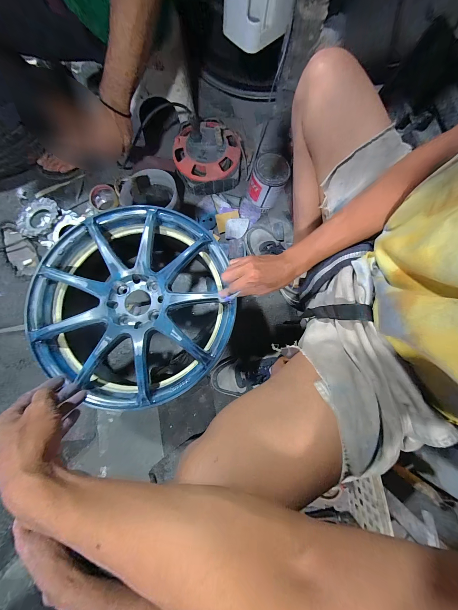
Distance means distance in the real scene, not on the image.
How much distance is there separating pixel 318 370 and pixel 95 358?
411 millimetres

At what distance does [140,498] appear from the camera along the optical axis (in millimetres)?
190

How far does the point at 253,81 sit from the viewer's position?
0.78 meters

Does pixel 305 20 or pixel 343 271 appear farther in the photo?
pixel 305 20

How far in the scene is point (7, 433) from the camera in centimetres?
22.5

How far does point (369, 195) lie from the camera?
347mm

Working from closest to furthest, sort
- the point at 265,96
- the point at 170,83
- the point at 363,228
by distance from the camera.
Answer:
the point at 363,228 → the point at 170,83 → the point at 265,96

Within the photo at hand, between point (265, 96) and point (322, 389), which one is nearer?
point (322, 389)

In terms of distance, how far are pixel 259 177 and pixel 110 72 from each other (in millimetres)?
378

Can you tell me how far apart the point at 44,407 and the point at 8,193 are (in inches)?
33.24

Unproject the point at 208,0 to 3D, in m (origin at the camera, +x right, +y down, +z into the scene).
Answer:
(-0.058, -0.856, 0.654)

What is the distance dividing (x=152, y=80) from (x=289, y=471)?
0.90 meters

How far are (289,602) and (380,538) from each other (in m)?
0.07

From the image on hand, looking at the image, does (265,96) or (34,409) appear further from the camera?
(265,96)

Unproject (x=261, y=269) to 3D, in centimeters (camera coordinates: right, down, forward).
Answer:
(5.9, -6.3, 41.8)

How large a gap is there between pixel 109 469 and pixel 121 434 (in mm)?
99

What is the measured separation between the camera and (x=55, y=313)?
1.699ft

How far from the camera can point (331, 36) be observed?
0.64m

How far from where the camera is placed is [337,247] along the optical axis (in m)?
0.39

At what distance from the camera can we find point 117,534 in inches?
6.74

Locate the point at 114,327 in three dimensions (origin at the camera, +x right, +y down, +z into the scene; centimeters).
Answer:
(-24.1, 4.7, 49.0)

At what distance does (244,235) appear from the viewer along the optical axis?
727mm

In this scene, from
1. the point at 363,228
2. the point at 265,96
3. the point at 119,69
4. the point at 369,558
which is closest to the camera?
the point at 369,558
